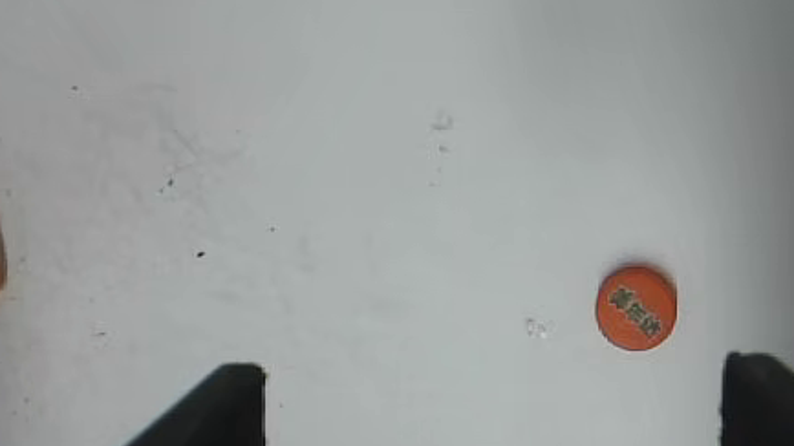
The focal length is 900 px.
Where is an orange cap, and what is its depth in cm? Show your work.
Location: (635, 298)
Endpoints: (636, 265), (636, 350)
Apparent size = 350 - 265 = 85 px
Physical size ≈ 3.1 cm
Depth = focal length * physical size / apparent size = 900 * 3.1 / 85 = 32.8 cm
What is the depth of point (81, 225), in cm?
37.2
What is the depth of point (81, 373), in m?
0.388
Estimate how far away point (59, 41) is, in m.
0.355
